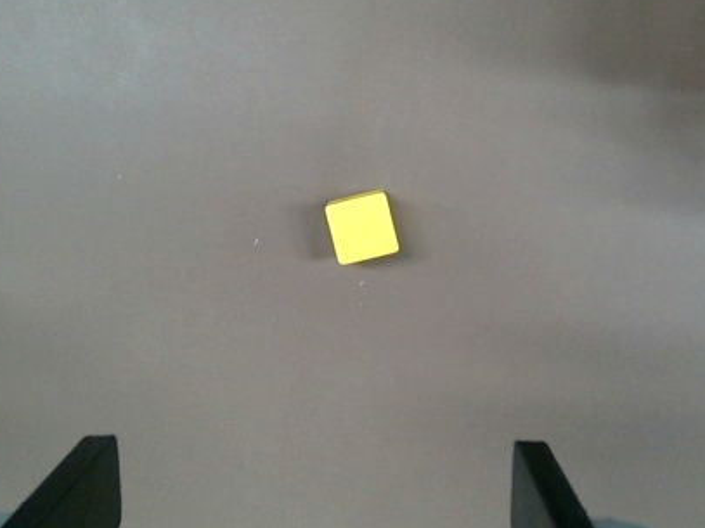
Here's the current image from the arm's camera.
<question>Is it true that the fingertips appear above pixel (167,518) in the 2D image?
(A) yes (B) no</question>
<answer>(A) yes</answer>
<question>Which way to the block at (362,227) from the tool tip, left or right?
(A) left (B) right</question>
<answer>(B) right</answer>
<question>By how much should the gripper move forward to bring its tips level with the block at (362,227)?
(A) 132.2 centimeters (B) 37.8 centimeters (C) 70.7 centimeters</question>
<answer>(B) 37.8 centimeters</answer>
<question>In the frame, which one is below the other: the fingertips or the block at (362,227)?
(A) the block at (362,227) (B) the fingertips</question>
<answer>(B) the fingertips</answer>
